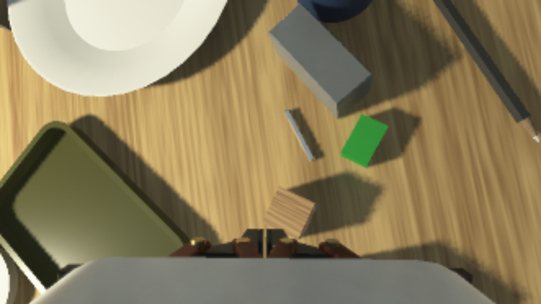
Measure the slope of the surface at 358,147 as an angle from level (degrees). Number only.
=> 1
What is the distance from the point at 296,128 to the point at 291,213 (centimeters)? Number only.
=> 7.3
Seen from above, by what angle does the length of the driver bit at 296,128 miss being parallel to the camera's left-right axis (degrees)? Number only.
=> 63
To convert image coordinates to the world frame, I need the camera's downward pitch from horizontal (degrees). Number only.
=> 74
